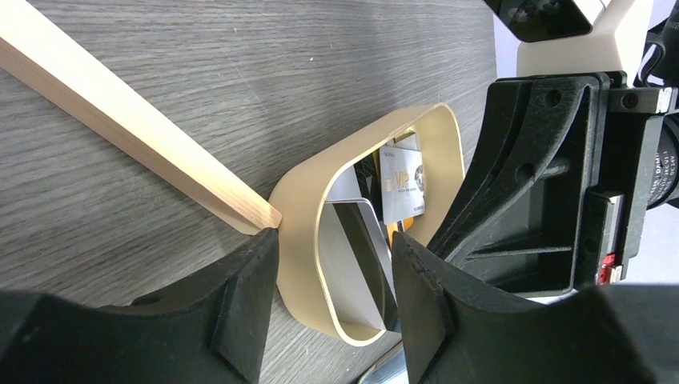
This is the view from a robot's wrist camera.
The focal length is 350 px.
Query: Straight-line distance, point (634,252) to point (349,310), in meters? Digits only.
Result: 0.138
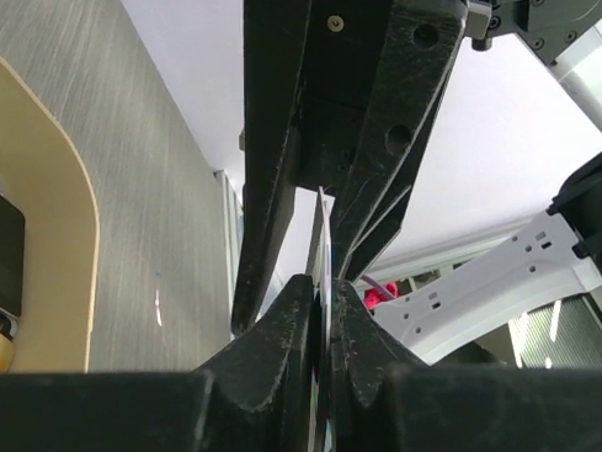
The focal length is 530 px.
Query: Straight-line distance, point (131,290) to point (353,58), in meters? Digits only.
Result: 0.237
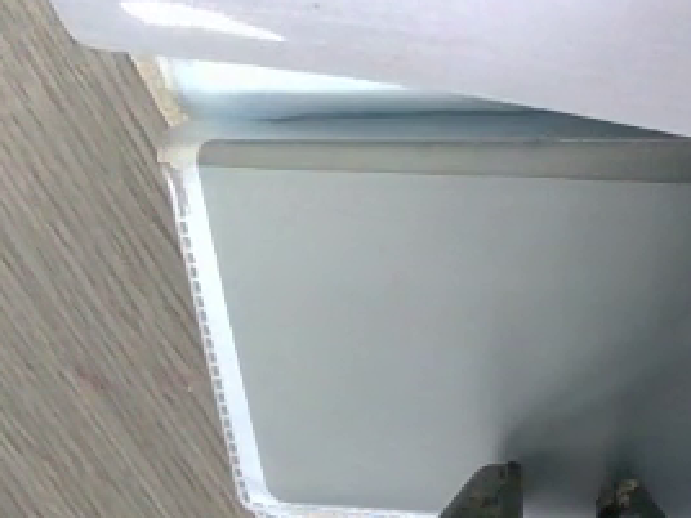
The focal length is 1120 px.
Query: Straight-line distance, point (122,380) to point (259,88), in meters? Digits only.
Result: 0.072
